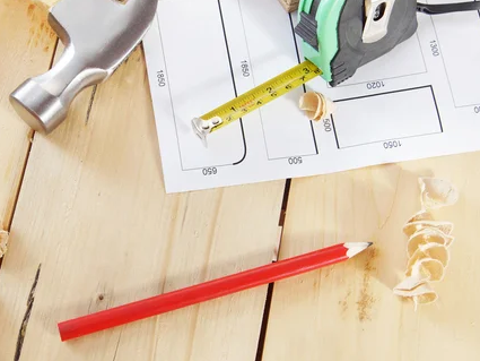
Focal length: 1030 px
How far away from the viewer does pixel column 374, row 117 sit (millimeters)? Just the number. 610
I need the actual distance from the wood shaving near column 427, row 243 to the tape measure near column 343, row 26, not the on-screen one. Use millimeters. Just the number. 132
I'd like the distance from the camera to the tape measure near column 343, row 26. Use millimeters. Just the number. 580
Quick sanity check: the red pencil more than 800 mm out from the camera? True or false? false
